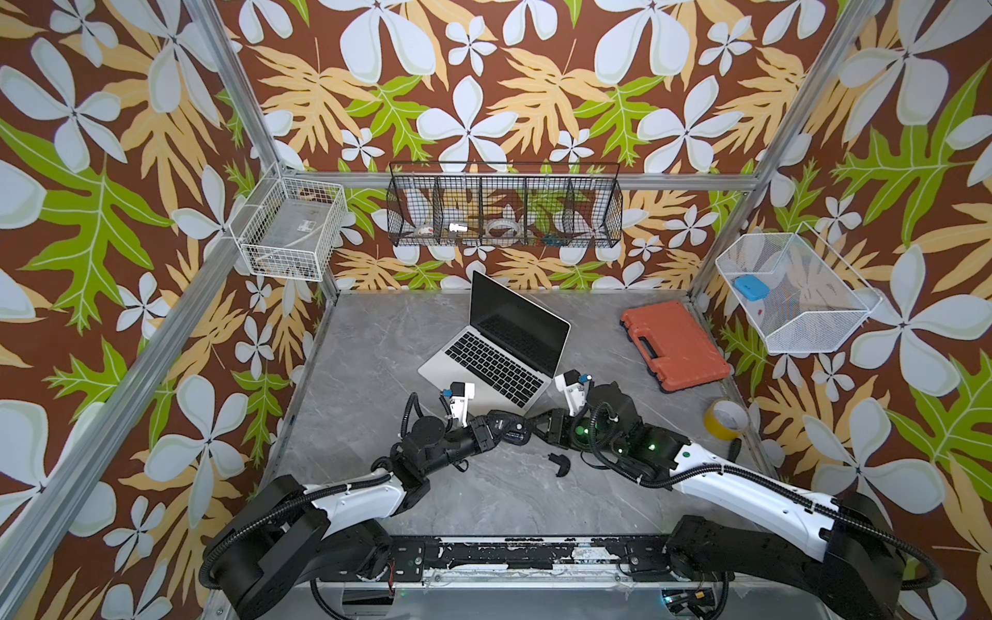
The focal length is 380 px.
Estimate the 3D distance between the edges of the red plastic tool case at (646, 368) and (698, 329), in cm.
19.9
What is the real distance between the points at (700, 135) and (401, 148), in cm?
69.8
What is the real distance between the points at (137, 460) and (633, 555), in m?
0.88
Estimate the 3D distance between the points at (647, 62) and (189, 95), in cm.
86.5
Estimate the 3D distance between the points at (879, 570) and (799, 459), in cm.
47.4
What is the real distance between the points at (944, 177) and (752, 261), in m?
0.43
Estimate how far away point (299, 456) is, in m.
0.90
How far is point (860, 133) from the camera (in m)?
0.69
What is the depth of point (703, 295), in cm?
122.7
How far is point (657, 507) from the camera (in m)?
0.82
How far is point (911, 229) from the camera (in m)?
0.60
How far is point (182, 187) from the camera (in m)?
0.66
